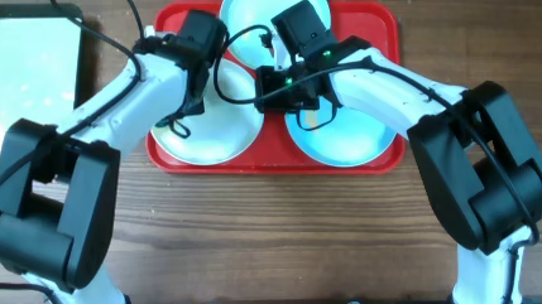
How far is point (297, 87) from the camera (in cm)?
80.1
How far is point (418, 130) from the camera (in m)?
0.499
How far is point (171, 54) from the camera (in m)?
0.637
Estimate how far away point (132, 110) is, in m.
0.532
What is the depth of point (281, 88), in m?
0.826
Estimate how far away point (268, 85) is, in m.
0.832
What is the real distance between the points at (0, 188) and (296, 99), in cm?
44.4
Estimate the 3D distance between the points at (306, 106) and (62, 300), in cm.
44.4
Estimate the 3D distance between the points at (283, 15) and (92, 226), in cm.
40.2
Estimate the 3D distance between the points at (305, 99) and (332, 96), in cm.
11.6
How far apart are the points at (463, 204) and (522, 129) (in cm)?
8.6
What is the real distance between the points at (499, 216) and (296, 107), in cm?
39.7
